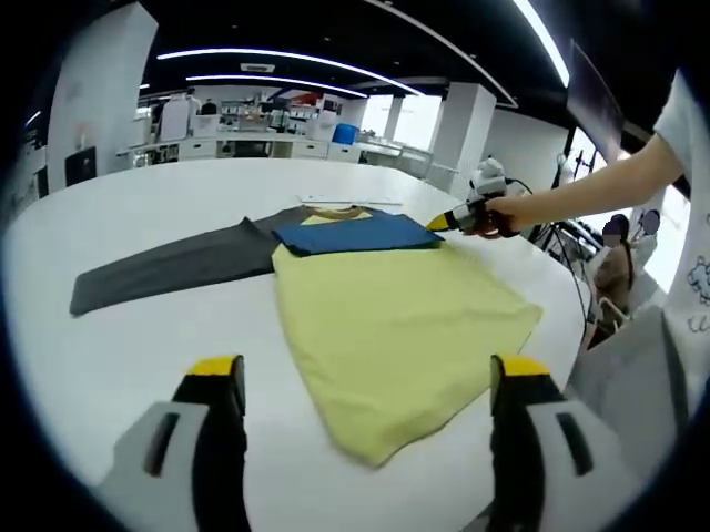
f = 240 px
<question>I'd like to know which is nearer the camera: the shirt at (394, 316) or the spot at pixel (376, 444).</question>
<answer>The spot at pixel (376, 444).</answer>
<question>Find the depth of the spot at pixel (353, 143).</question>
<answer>264 cm.</answer>
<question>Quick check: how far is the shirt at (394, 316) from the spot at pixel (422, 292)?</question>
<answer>7 cm.</answer>
